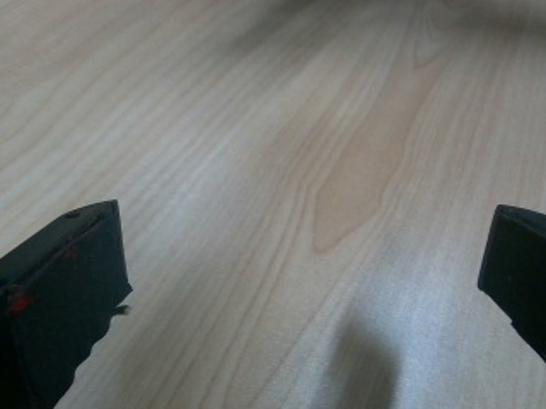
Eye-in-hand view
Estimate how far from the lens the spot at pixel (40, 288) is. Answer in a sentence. The spot at pixel (40, 288) is at a depth of 6.0 cm.
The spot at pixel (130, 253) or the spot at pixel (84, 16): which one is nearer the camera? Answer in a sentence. For the spot at pixel (130, 253) versus the spot at pixel (84, 16), closer to the camera is the spot at pixel (130, 253).
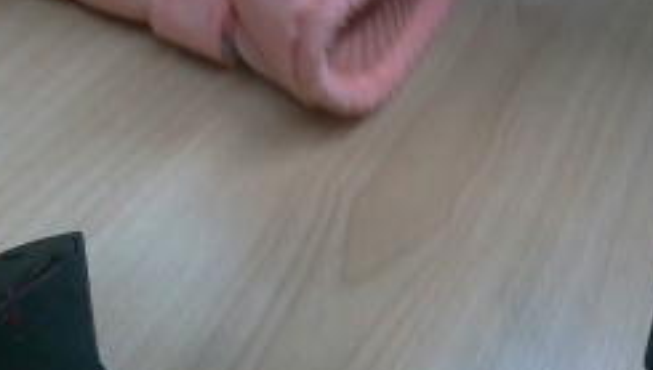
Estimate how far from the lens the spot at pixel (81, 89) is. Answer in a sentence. The spot at pixel (81, 89) is at a depth of 15.8 cm.
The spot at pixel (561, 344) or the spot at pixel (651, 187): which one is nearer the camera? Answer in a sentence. For the spot at pixel (561, 344) versus the spot at pixel (651, 187), closer to the camera is the spot at pixel (561, 344).
